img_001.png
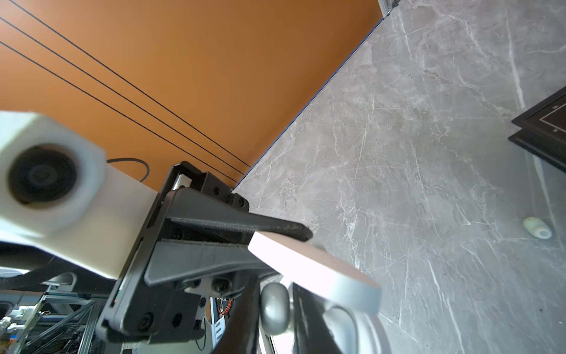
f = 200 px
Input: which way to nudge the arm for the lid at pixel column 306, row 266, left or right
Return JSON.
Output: {"answer": "right"}
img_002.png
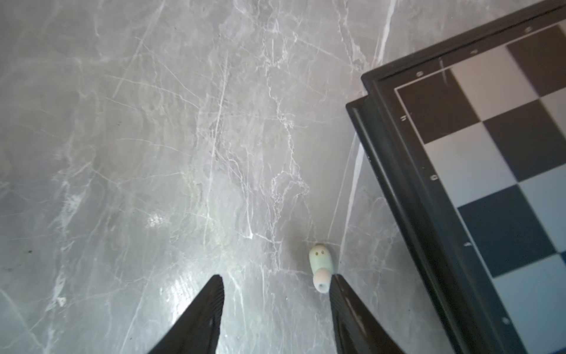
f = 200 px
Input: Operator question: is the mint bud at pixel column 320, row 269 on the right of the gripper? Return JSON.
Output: {"answer": true}
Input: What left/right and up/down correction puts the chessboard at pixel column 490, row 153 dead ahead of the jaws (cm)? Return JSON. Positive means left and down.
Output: {"left_cm": -12.1, "down_cm": -4.6}
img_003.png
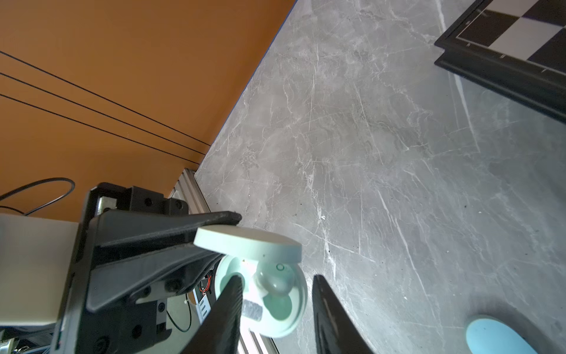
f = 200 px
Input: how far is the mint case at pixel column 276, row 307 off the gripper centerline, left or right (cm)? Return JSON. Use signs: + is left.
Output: {"left_cm": -0.1}
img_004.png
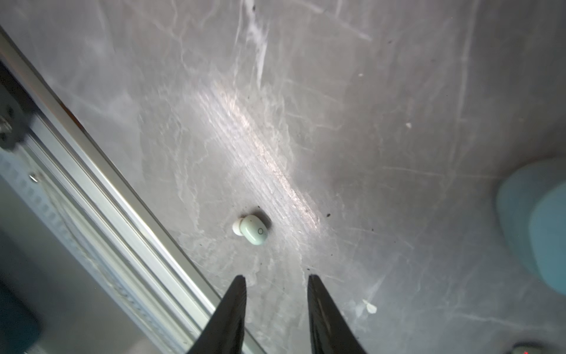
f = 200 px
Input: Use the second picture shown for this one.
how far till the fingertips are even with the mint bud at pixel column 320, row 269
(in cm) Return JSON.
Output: {"answer_cm": 2.6}
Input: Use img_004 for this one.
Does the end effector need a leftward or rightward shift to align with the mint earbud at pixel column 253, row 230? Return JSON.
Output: {"answer": "left"}
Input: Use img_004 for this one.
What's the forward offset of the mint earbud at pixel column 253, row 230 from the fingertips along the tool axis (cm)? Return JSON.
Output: {"answer_cm": 4.7}
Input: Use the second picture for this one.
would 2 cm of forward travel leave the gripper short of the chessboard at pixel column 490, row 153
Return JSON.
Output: {"answer": true}
